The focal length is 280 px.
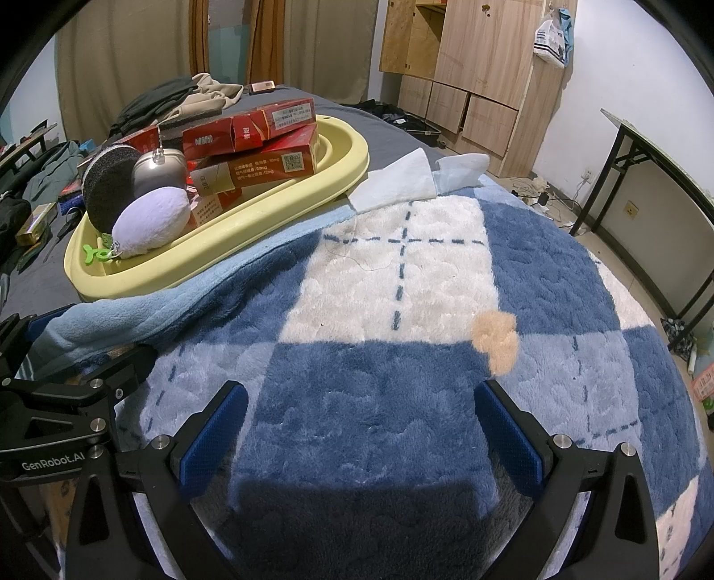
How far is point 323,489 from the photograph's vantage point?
0.264ft

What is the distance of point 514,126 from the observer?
1.028m

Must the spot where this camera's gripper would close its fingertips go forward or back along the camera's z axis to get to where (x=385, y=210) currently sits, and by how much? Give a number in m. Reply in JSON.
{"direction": "forward", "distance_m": 0.033}

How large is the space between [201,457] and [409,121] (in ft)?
5.834

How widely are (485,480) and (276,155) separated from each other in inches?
7.42

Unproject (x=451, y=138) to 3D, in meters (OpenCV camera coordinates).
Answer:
(0.567, -1.059, 1.394)

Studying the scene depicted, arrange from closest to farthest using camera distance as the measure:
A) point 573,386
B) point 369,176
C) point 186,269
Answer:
point 573,386, point 186,269, point 369,176

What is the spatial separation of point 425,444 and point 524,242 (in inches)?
5.49

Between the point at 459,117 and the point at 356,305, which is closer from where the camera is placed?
the point at 356,305

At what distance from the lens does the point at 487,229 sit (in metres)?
0.158

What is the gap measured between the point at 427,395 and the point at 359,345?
0.111 feet

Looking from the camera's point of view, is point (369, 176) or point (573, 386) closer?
point (573, 386)

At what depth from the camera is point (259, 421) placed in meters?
0.095

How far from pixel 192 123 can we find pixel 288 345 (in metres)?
0.209

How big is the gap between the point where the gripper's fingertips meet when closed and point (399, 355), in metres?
0.030

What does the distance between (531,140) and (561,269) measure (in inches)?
64.36

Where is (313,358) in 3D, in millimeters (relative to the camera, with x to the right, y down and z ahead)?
(-18, 19, 111)

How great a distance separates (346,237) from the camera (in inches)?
5.87

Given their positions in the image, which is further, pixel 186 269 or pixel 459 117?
pixel 459 117

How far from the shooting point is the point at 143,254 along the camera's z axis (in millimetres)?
122

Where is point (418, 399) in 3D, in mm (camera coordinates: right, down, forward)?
(22, 33, 100)

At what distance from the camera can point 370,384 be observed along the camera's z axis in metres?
0.104

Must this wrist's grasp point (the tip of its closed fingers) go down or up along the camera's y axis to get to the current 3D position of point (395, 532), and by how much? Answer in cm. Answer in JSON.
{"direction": "down", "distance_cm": 3.6}

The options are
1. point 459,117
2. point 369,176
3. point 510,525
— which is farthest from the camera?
point 459,117

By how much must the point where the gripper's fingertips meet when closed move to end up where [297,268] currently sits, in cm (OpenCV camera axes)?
(-3.2, -5.8, 0.9)

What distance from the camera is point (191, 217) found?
0.134 metres

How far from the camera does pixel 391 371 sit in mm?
107
